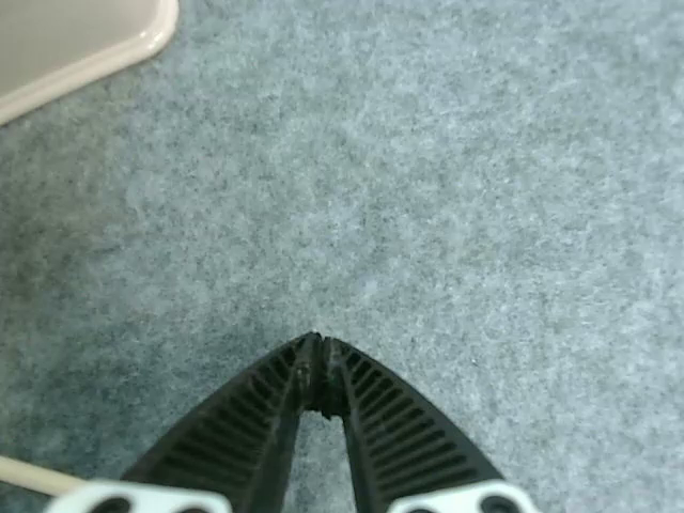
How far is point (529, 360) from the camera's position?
0.14 metres

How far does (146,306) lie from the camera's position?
0.14 m

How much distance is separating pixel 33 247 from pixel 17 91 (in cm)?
4.9

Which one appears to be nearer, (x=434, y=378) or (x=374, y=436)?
(x=374, y=436)

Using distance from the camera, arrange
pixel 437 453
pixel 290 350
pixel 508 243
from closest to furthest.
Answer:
pixel 437 453 → pixel 290 350 → pixel 508 243

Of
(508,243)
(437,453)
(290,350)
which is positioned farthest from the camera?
(508,243)

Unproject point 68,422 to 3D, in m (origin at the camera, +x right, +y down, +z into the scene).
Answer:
(-0.081, 0.047, 0.137)

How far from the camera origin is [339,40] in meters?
0.16

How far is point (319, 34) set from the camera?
157 mm

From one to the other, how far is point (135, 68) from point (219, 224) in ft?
0.20

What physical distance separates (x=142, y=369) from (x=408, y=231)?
0.286 ft

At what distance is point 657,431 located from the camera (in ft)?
0.44

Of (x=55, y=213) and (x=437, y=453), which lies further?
(x=55, y=213)

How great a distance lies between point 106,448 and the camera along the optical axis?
0.14m

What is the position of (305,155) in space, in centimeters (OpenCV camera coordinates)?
(-1.5, -3.1, 14.9)

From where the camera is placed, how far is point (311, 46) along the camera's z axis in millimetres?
156

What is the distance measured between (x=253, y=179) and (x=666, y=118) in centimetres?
12.9

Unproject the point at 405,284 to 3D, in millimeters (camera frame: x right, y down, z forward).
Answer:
(15, 8, 142)

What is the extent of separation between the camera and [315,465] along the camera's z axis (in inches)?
5.27

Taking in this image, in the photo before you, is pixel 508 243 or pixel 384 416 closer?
pixel 384 416

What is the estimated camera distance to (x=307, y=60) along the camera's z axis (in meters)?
0.15

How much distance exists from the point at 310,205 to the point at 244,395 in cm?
6.6

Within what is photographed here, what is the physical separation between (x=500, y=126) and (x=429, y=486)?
11.0cm
